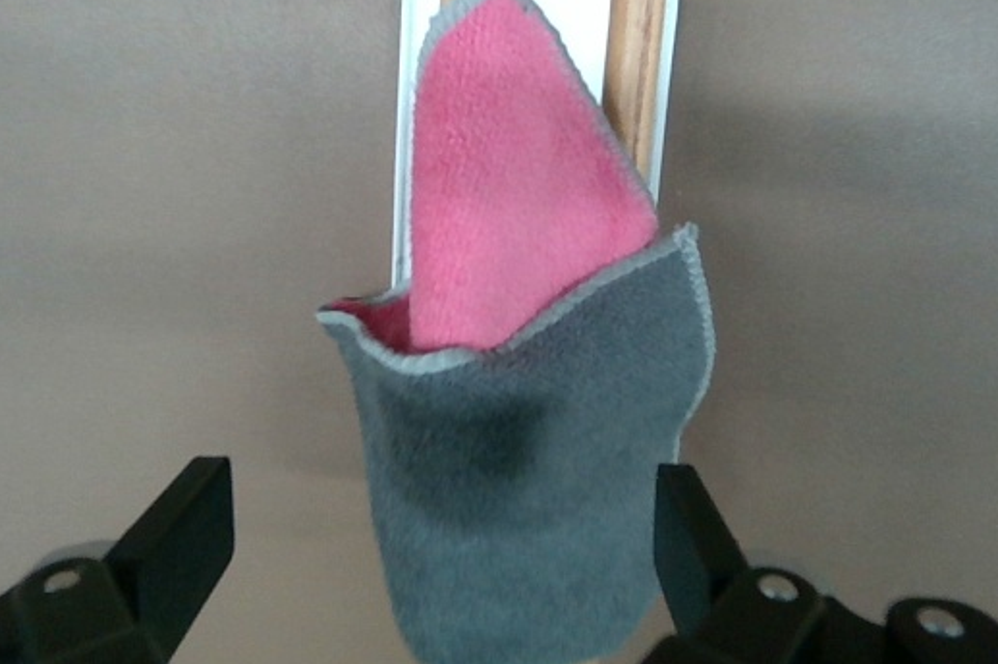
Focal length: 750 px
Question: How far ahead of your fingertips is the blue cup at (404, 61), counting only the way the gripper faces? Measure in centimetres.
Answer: I'd need a view that shows the blue cup, and this one doesn't.

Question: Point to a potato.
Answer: There isn't a potato in this view.

